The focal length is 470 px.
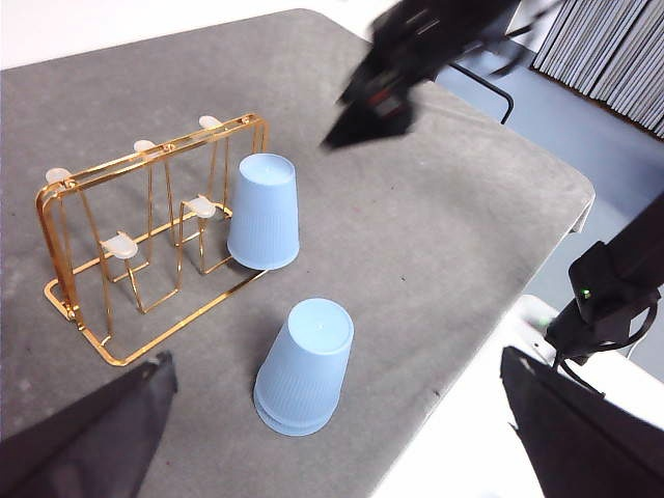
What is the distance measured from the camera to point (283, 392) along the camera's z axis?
0.42 meters

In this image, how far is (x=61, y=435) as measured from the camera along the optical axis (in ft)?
0.27

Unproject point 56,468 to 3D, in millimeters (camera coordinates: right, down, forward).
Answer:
(-48, 37, 79)

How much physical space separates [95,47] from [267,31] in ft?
1.16

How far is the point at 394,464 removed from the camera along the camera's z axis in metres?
0.47

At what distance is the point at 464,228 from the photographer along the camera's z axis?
74.2 cm

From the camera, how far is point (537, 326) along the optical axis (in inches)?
25.21

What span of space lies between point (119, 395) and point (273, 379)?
1.094 feet

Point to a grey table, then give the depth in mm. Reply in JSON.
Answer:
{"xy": [436, 239], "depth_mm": 708}

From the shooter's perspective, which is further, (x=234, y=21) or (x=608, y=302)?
(x=234, y=21)

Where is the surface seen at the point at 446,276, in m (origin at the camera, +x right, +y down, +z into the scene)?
(0.150, 0.038, 0.660)

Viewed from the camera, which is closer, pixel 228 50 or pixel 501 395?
pixel 501 395

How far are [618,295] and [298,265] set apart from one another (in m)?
0.37

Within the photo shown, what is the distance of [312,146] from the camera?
0.79 meters

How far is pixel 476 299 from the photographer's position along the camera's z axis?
644 millimetres

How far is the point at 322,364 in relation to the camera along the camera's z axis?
0.38m

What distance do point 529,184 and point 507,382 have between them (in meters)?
0.83

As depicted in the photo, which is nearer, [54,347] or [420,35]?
[420,35]
